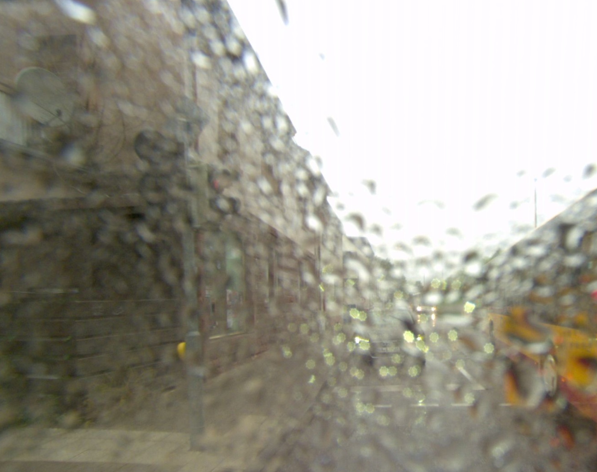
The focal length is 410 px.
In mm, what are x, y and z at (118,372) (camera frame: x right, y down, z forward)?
(-2499, 1976, 6117)

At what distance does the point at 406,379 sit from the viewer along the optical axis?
254 inches

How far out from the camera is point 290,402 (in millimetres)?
6608

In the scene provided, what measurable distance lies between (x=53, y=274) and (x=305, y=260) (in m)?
10.5

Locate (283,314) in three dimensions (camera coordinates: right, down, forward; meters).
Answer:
(-0.41, 2.54, 13.28)

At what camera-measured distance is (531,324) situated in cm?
611

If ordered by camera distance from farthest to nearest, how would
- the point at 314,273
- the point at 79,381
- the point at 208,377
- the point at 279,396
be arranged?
1. the point at 314,273
2. the point at 208,377
3. the point at 279,396
4. the point at 79,381

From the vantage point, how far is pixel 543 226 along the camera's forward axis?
18.5 ft

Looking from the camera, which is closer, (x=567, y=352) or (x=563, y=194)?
(x=567, y=352)

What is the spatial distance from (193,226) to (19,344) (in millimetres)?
3075

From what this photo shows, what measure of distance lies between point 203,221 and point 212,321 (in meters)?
4.92

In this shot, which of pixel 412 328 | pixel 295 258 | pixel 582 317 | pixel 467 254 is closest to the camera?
pixel 582 317

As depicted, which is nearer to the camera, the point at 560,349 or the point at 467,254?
the point at 560,349

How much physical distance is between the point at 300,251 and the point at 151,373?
9855mm

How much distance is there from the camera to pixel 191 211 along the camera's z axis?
15.1 ft

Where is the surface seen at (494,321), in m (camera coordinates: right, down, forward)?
(5.31, 2.24, 10.24)

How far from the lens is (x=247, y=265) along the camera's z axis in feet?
35.3

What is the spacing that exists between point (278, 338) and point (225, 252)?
3.77 metres

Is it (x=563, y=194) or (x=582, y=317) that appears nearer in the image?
(x=582, y=317)

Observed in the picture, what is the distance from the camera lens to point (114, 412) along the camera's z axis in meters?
5.77

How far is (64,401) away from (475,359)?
23.8 feet

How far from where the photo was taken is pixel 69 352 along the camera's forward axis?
18.1ft

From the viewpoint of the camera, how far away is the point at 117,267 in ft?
26.7
